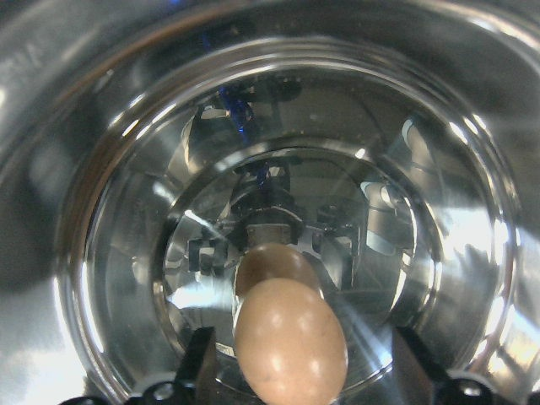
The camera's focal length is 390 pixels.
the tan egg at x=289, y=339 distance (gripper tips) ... 2.9 cm.
